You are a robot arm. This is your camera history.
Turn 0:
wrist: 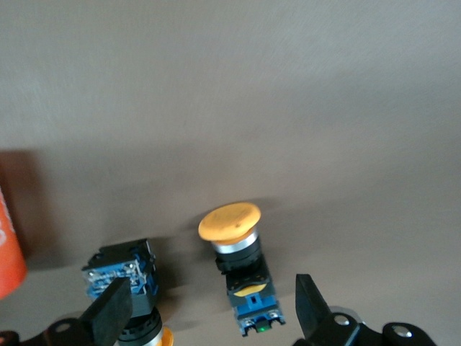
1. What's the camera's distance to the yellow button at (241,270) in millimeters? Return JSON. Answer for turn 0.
{"value_mm": 173}
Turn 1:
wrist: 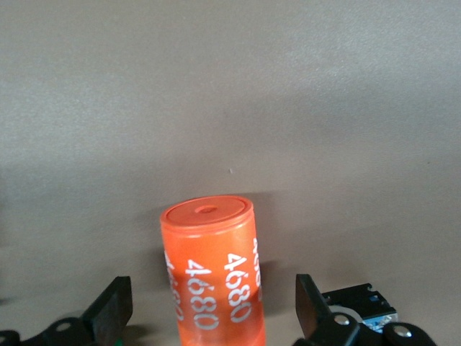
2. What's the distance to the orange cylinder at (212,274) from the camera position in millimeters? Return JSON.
{"value_mm": 123}
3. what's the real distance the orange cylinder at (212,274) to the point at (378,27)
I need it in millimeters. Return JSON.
{"value_mm": 151}
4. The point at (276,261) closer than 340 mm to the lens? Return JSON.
{"value": true}
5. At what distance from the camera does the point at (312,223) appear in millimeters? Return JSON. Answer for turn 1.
{"value_mm": 166}
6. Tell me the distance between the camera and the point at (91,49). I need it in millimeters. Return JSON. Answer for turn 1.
{"value_mm": 142}
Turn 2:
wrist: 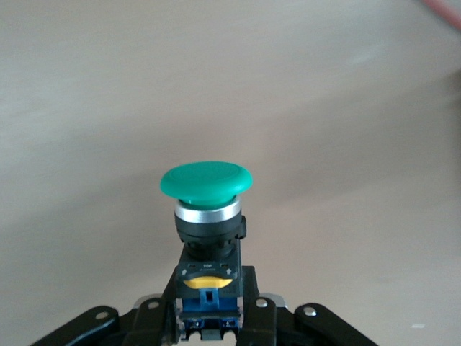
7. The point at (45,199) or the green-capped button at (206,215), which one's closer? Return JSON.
{"value": "green-capped button at (206,215)"}
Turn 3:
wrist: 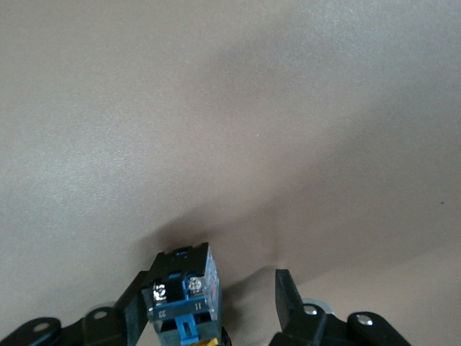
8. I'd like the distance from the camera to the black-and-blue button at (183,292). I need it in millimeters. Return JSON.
{"value_mm": 124}
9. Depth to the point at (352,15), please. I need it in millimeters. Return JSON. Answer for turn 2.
{"value_mm": 203}
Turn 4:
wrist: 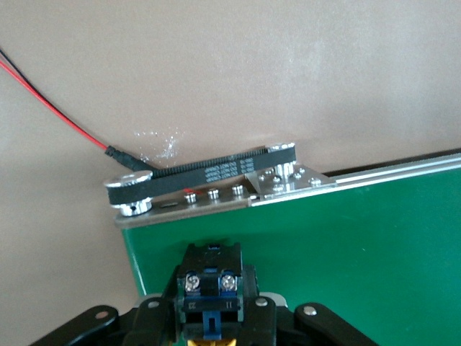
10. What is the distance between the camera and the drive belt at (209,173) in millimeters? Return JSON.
{"value_mm": 171}
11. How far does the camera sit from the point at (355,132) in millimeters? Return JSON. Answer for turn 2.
{"value_mm": 234}
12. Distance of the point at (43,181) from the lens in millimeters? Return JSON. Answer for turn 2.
{"value_mm": 233}
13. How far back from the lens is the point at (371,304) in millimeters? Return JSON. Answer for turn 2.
{"value_mm": 303}
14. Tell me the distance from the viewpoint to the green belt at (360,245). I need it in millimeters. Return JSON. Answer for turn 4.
{"value_mm": 180}
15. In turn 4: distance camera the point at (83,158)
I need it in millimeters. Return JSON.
{"value_mm": 213}
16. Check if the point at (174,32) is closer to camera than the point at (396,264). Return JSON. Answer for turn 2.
{"value": true}
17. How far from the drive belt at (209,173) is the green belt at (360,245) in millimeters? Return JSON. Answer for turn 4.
{"value_mm": 108}
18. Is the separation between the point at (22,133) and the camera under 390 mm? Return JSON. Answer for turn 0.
{"value": true}
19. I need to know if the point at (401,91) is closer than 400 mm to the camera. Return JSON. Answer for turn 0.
{"value": true}
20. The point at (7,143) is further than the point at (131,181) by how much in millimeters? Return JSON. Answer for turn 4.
{"value_mm": 47}
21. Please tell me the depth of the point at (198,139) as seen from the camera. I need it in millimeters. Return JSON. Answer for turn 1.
{"value_mm": 154}
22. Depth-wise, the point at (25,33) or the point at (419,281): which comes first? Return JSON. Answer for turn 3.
{"value": "point at (25,33)"}
